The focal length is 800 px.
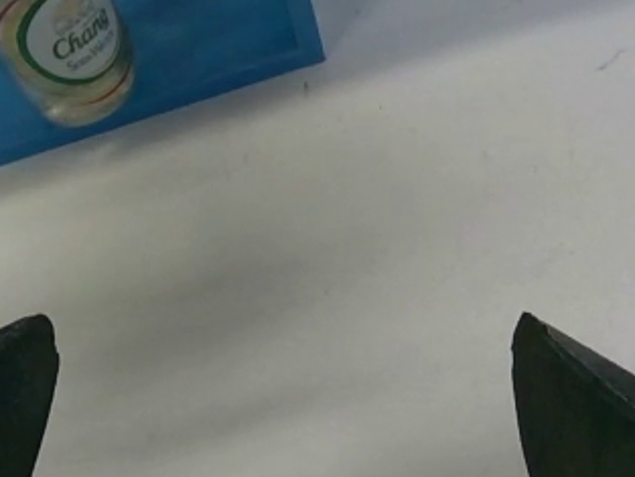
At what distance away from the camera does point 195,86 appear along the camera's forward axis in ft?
1.371

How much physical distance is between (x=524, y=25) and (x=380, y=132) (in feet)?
0.322

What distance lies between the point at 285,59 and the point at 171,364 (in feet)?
0.567

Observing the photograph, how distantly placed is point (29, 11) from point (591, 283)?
264 mm

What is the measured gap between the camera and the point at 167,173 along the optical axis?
15.72 inches

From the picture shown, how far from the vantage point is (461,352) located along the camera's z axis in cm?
31.5

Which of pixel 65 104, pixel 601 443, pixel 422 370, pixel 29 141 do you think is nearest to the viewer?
pixel 601 443

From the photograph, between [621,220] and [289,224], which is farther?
[289,224]

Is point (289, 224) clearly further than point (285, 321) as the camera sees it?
Yes

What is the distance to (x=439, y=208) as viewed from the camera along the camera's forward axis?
35.6 centimetres

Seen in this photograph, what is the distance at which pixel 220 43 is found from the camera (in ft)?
1.419

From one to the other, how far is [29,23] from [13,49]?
0.018 meters

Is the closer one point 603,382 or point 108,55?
point 603,382

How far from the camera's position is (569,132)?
366 mm

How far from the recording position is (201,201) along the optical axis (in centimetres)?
38.5

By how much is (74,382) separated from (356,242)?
0.136 m

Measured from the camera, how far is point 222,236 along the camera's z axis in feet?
1.214

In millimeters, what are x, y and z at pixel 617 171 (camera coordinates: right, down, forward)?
(131, -29, 349)

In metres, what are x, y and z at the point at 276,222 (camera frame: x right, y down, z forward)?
(-0.019, -0.007, 0.369)

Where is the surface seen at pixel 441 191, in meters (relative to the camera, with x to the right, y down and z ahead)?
(0.056, -0.021, 0.361)

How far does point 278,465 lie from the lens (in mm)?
303

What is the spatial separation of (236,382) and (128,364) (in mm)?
50

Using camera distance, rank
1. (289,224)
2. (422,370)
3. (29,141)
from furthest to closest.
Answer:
(29,141) > (289,224) > (422,370)
